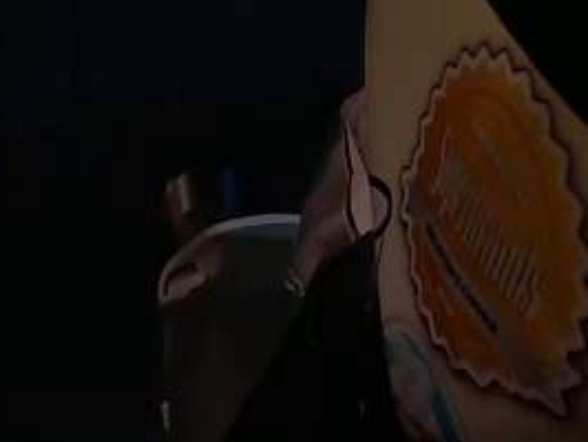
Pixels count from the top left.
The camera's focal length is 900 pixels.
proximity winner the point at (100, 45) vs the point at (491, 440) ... The point at (491, 440).
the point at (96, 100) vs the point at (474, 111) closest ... The point at (474, 111).
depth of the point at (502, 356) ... 2.5 in.
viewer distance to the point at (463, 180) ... 2.6 in.
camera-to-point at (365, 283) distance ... 3.1 in.
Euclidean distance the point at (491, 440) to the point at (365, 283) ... 0.8 in.
